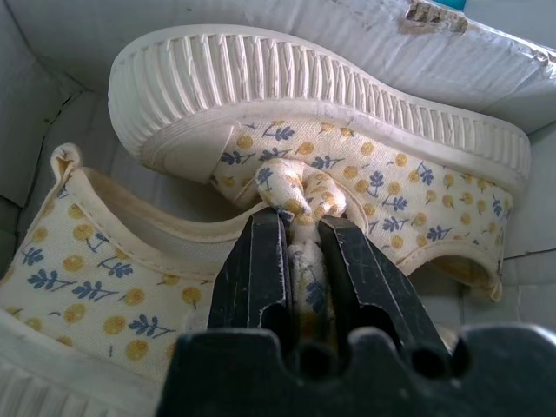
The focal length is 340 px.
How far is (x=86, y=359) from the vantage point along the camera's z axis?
0.080 m

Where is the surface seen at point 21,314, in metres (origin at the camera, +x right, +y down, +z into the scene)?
(-0.064, 0.027, 0.086)

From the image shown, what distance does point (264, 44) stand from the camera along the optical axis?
0.351 feet

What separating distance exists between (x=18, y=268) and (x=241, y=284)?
6.9cm

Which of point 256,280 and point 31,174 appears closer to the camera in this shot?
point 256,280

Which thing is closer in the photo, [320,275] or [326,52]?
[320,275]

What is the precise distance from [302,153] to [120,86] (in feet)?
0.202

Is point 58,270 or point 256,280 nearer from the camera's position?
point 256,280

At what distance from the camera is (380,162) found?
127 millimetres

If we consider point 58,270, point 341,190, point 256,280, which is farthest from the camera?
point 341,190

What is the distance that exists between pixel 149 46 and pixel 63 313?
0.256 feet

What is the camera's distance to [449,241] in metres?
0.138

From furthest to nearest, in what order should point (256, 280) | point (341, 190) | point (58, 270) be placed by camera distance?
1. point (341, 190)
2. point (58, 270)
3. point (256, 280)

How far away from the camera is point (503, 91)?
13.5 cm

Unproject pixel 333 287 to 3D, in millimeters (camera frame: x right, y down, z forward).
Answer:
(13, 17, 75)

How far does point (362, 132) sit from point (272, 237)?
2.49 inches

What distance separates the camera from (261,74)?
107mm

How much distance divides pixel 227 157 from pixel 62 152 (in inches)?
2.04

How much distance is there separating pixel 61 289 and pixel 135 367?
0.028 metres

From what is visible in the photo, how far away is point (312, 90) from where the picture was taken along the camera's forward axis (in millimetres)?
113

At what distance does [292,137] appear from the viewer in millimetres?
116

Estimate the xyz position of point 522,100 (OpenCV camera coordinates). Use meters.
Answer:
(0.101, -0.044, 0.139)

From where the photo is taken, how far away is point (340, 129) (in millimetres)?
121
